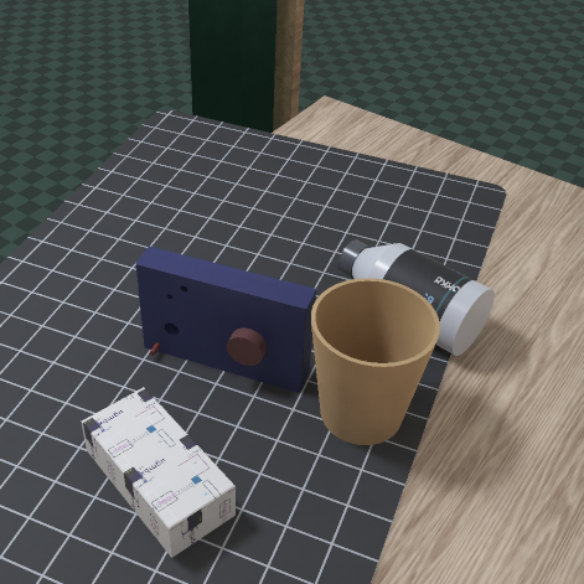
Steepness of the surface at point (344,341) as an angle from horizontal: 82°
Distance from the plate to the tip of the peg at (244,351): 1.0 centimeters
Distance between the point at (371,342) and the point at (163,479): 18.3 centimeters
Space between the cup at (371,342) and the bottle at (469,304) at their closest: 4.6 centimeters
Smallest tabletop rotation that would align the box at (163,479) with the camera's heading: 43°
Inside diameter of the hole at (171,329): 1.2 centimeters
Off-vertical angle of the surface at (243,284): 89°
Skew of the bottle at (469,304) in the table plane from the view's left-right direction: 40°
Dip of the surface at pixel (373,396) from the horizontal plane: 82°
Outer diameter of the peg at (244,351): 2.7 centimeters
